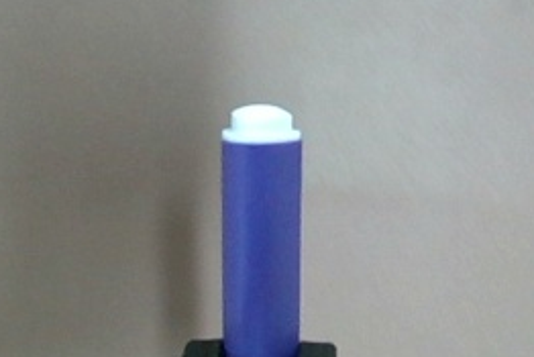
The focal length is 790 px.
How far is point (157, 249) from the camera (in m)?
0.33
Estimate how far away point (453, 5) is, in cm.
32.8
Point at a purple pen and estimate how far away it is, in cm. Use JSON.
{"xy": [263, 143], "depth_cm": 14.5}
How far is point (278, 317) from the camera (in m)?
0.15
